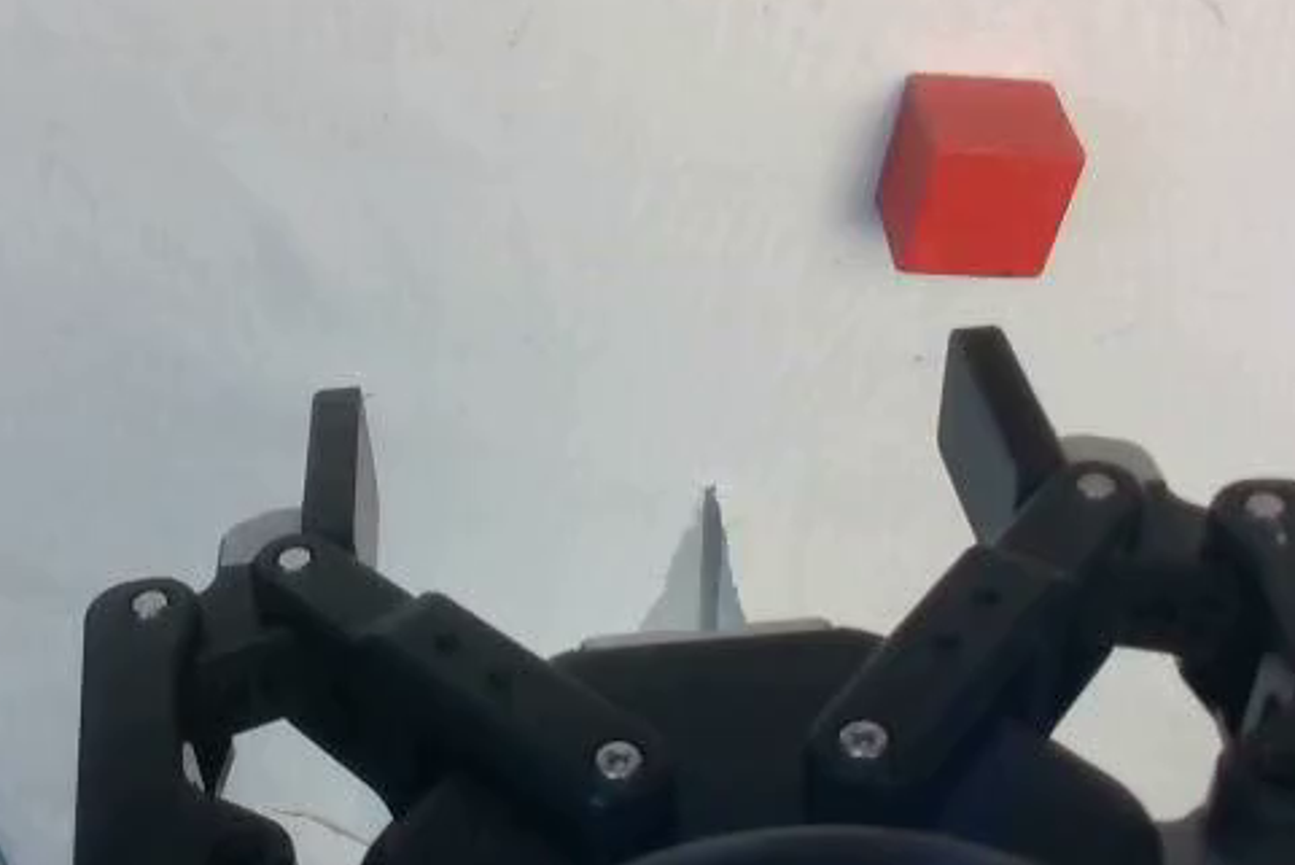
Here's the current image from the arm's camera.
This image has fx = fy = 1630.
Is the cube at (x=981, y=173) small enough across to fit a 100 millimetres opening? Yes
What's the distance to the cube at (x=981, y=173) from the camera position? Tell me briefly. Relative to the camera, the cube at (x=981, y=173) sits at a depth of 535 millimetres.
